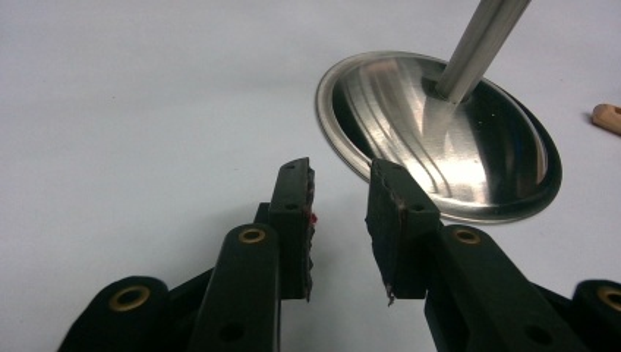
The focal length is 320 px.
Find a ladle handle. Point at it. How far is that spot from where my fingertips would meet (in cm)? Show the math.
Where the fingertips would meet: at (338, 182), depth ≈ 11.2 cm
Ladle handle: at (488, 24), depth ≈ 14.5 cm
Forward = object depth - fingertip depth = 14.5 - 11.2 = 3.3 cm
Right of the fingertips ≈ 7.2 cm
Down from the fingertips ≈ -7.2 cm
Straight-line distance = √(forward² + right² + down²) = √(3.3² + 7.2² + (-7.2)²) = 10.7 cm
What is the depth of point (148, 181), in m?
0.136
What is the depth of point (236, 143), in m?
0.159
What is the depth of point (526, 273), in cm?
13.5
